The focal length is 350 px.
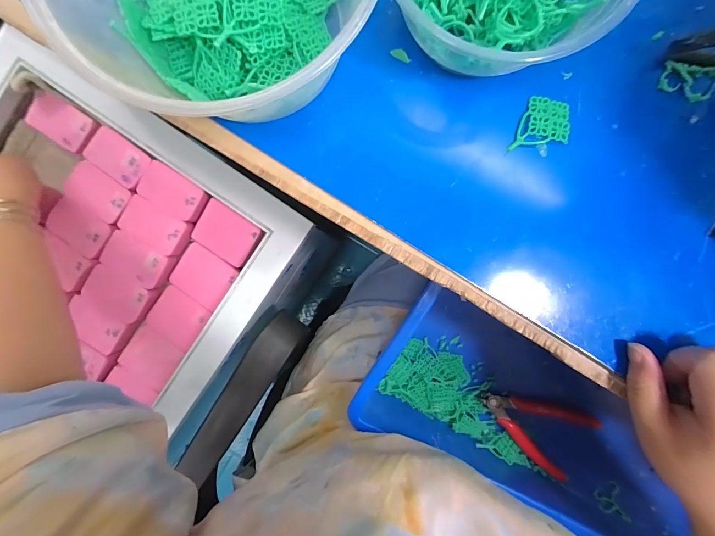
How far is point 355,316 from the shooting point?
1.530 ft

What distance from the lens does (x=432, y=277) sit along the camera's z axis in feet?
0.763

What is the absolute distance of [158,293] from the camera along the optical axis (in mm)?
414

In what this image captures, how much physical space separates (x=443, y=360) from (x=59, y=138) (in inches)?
19.98

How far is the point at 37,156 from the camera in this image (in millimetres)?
427

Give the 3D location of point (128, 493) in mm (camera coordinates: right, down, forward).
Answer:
(-129, 127, 194)

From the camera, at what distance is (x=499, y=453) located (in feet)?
1.229

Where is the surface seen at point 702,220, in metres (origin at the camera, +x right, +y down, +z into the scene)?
(0.220, -0.030, 0.220)

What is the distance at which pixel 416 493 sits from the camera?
0.232 metres

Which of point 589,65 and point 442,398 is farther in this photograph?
point 442,398

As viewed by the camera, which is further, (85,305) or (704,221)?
(85,305)

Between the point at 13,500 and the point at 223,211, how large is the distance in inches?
11.56

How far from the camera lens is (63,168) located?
17.36 inches

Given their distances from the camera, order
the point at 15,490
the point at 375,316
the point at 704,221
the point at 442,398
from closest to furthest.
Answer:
the point at 15,490 < the point at 704,221 < the point at 442,398 < the point at 375,316

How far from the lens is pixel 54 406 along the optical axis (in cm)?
22.7

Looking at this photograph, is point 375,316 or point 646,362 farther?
point 375,316

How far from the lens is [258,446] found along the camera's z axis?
44.1 centimetres

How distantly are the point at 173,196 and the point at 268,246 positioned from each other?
128 millimetres

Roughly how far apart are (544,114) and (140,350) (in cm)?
47.3

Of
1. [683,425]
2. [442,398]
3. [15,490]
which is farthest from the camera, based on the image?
[442,398]

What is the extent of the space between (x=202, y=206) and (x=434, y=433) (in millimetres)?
363

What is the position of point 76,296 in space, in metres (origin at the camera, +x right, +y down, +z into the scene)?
(-0.330, 0.033, 0.406)

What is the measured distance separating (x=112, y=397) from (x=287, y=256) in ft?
0.652
